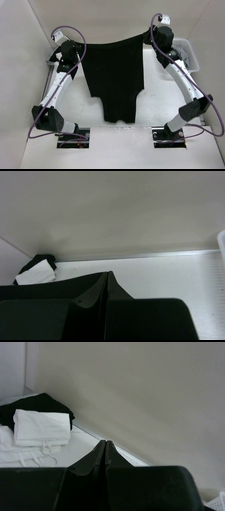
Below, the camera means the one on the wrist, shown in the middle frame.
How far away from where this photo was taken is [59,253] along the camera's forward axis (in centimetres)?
75.9

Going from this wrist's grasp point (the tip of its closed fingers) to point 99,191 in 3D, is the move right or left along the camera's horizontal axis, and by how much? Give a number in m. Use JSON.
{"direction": "left", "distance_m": 0.033}

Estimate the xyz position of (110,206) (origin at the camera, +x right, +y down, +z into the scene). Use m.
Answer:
(-0.009, -0.154, 0.426)

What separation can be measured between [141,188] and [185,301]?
390 mm

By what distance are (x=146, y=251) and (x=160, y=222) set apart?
181 mm

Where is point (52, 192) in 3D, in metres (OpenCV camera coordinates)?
(-0.179, -0.192, 0.406)

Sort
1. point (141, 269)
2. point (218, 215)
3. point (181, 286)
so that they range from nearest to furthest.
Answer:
1. point (218, 215)
2. point (181, 286)
3. point (141, 269)

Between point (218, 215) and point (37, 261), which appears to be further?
point (37, 261)

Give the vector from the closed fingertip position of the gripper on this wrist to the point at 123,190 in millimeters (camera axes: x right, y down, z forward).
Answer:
(34, -197, 223)

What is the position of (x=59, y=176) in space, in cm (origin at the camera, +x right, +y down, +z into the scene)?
(-14.2, -21.1, 36.0)

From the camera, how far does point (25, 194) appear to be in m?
0.432

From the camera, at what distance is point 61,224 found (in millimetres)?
540

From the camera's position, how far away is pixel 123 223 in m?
0.482

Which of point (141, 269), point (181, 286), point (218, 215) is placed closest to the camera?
point (218, 215)

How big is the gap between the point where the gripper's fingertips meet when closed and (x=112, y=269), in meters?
0.486

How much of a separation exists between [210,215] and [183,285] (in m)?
0.246

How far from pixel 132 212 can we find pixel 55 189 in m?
0.237

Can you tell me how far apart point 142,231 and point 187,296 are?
27.7cm

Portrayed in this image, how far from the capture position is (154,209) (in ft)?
1.347

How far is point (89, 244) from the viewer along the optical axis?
62.8cm

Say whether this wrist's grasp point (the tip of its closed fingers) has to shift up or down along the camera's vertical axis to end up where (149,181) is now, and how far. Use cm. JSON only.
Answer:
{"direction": "up", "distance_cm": 20.6}

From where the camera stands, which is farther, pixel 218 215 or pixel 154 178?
pixel 218 215

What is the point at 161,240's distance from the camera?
53.8cm

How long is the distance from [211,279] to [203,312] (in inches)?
4.72

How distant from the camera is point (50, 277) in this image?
2.267 feet

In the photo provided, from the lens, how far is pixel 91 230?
1.781 feet

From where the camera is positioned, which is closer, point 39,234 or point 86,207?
point 86,207
